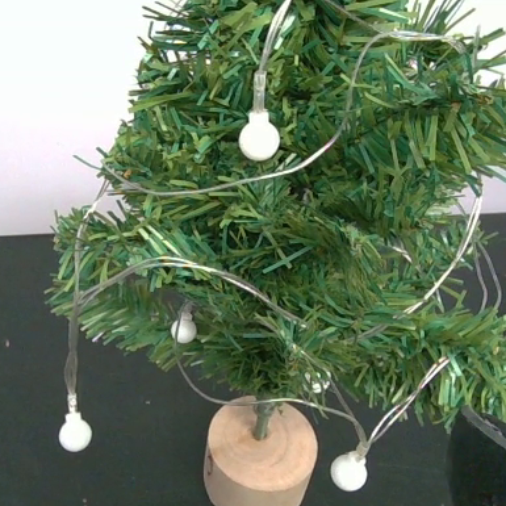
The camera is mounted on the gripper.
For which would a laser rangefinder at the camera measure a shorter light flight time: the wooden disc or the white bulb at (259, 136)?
the white bulb
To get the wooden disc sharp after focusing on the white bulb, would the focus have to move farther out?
yes
